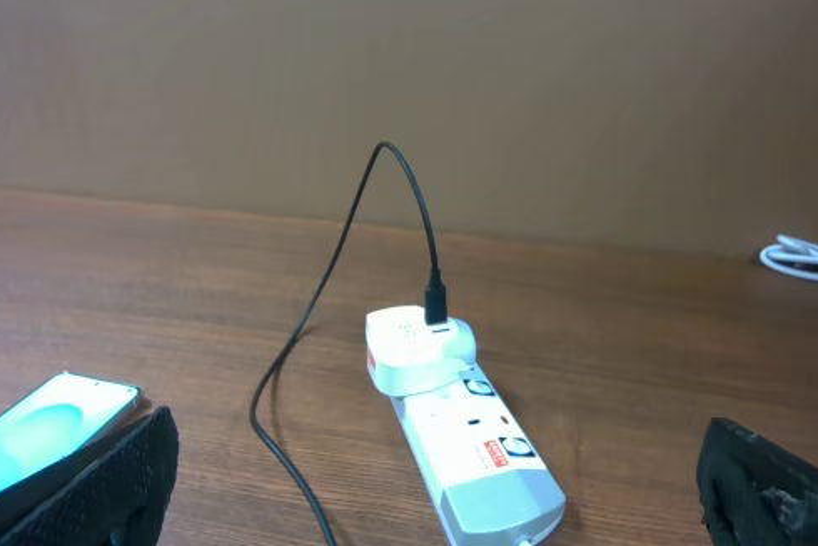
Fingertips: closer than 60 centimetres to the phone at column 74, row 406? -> yes
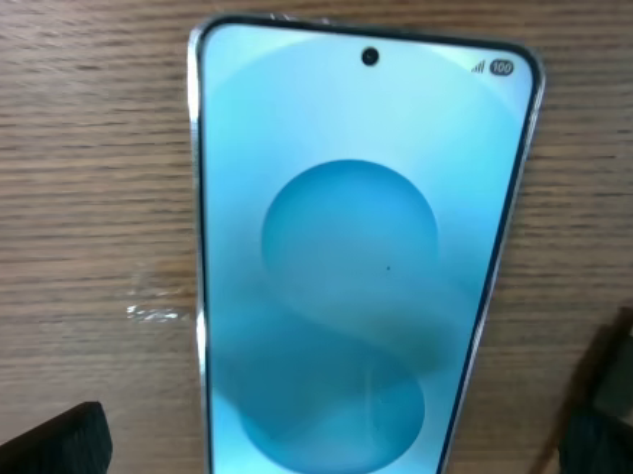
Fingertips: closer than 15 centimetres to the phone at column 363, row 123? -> yes
